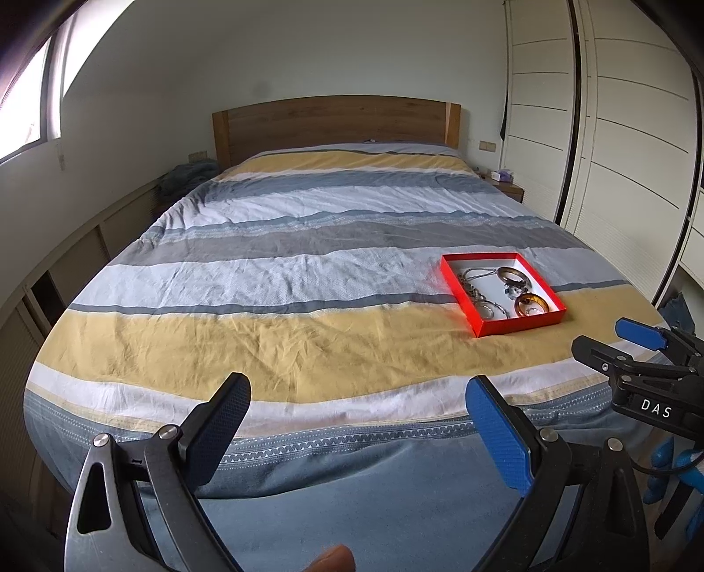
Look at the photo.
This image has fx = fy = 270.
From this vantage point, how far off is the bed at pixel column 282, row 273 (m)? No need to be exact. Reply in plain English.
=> The depth of the bed at pixel column 282, row 273 is 0.54 m.
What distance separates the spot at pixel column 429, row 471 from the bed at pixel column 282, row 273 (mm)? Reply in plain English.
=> As the crow flies, the spot at pixel column 429, row 471 to the bed at pixel column 282, row 273 is 454 mm.
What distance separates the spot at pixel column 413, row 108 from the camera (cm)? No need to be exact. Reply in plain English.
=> Measured from the camera, the spot at pixel column 413, row 108 is 161 cm away.
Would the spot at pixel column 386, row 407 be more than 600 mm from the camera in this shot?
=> No
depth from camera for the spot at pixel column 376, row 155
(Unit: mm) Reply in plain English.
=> The range from the camera to the spot at pixel column 376, row 155 is 1489 mm.
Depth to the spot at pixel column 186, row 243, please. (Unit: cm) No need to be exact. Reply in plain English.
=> The spot at pixel column 186, row 243 lies at roughly 67 cm from the camera.
